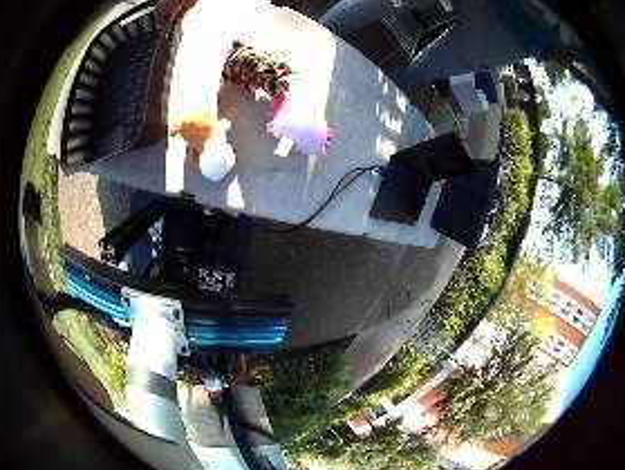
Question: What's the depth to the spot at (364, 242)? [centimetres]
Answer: 136.6

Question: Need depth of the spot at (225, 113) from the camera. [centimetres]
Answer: 29.7

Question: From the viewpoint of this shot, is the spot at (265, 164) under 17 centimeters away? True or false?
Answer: False

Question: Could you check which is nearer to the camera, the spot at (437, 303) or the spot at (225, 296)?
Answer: spot at (225, 296)

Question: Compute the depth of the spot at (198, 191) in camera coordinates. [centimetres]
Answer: 35.8

